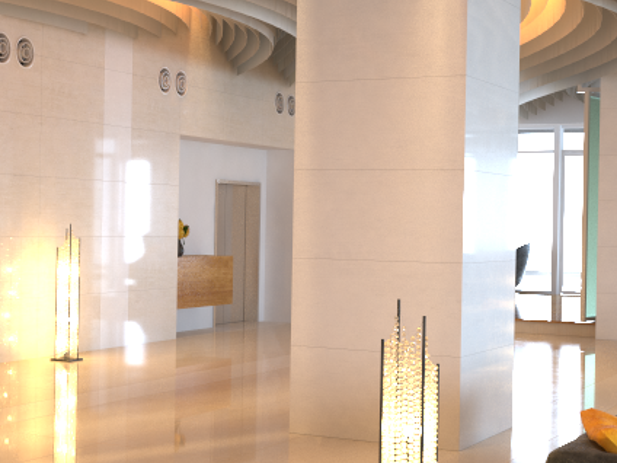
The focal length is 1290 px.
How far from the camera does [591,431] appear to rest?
5.71 metres

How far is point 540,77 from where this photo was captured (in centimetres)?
1950

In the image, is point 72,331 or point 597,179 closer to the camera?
point 72,331

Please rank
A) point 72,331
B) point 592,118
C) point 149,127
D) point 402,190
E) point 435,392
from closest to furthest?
point 435,392 → point 402,190 → point 72,331 → point 149,127 → point 592,118

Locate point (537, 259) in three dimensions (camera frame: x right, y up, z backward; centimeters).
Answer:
(450, -56, -2613)

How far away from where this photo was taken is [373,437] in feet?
29.5

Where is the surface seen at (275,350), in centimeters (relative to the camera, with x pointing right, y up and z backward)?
(-39, -140, -1524)

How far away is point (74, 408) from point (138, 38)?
648 cm

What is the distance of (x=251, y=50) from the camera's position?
16.3 meters

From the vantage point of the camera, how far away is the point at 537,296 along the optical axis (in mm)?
24947

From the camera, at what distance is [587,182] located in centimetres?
1831

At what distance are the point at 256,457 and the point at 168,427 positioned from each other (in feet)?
4.22

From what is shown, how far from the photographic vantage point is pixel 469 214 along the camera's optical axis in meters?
8.83

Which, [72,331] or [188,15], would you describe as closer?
[72,331]

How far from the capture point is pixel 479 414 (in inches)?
359

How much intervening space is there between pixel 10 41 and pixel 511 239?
604 centimetres

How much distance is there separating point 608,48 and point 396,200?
27.7 ft

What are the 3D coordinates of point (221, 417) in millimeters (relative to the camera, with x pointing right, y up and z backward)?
(-667, -1425, -9892)

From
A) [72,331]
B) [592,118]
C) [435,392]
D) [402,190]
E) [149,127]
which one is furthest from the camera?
[592,118]

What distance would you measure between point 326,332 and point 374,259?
2.06 feet

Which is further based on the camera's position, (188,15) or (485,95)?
(188,15)

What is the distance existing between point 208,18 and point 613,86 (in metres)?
5.84

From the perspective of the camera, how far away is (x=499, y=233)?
948cm
